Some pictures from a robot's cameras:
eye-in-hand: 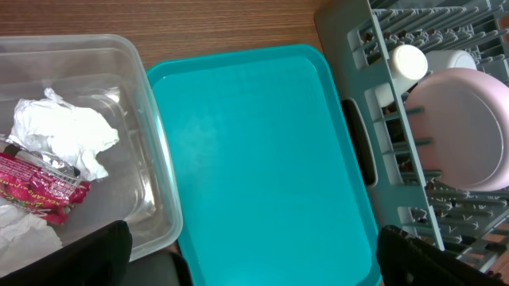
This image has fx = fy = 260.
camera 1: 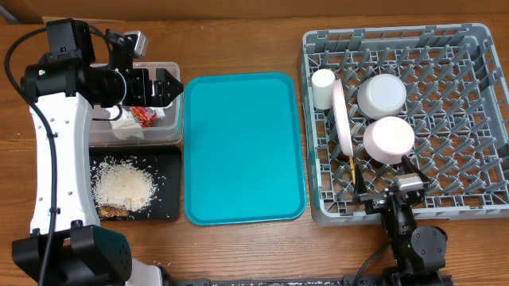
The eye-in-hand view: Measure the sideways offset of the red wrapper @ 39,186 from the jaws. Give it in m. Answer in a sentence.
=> The horizontal offset in the image from the tool tip to the red wrapper @ 39,186 is 0.193 m to the left.
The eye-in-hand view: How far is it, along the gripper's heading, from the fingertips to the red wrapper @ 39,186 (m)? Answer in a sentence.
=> Projected onto the approach axis, the distance from the fingertips to the red wrapper @ 39,186 comes to 0.117 m.
